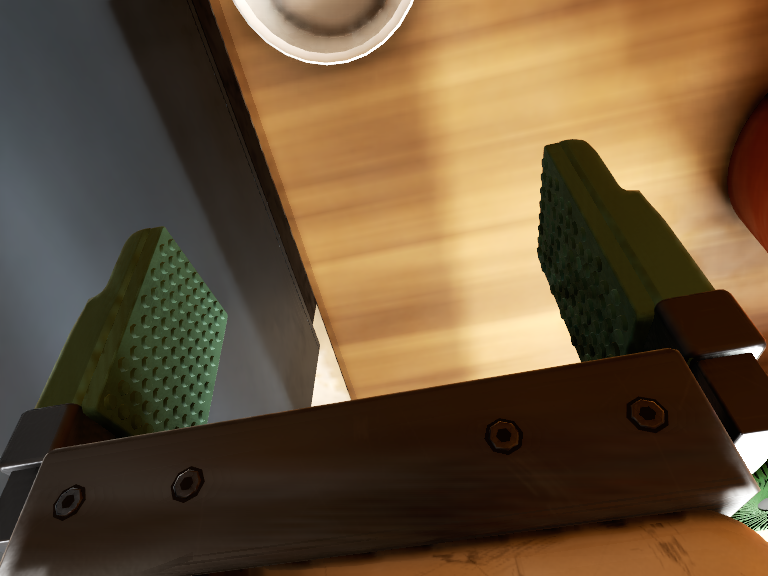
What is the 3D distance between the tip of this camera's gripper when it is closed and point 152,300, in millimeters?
54

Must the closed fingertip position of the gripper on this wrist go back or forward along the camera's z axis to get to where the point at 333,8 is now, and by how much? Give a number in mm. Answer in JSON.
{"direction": "forward", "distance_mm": 58}

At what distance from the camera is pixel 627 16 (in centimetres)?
19.4

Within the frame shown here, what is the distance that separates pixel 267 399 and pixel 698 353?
0.575m

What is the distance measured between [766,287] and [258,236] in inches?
22.45

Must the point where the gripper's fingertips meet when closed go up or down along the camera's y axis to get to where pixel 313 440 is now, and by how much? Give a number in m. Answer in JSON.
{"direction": "down", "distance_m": 0.034}

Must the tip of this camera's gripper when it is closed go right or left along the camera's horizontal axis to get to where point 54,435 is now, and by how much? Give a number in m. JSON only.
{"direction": "left", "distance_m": 0.051}

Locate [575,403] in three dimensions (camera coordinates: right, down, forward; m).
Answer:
(0.025, 0.015, 0.062)

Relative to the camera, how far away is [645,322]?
78 millimetres

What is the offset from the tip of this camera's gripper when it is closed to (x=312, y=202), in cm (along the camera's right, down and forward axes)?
(-3.0, -2.9, 10.5)

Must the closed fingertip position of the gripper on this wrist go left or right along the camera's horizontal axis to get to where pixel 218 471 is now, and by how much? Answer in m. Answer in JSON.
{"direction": "left", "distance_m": 0.017}

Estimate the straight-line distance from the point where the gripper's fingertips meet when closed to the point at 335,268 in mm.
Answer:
128

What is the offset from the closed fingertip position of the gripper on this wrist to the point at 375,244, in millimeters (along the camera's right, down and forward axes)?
(1, -10, 119)

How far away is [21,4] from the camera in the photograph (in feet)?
1.021

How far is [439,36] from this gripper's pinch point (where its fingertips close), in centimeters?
11.6

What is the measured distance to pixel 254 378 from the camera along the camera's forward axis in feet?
1.866

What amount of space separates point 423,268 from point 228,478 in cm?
20.1

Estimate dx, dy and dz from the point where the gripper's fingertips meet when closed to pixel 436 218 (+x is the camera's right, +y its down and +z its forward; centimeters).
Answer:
(3.2, -2.2, 11.1)

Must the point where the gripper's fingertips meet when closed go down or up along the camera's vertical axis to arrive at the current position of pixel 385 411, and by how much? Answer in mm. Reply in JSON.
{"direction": "down", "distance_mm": 30}

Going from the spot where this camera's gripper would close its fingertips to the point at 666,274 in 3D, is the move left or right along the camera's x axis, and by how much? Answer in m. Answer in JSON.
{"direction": "right", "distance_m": 0.053}
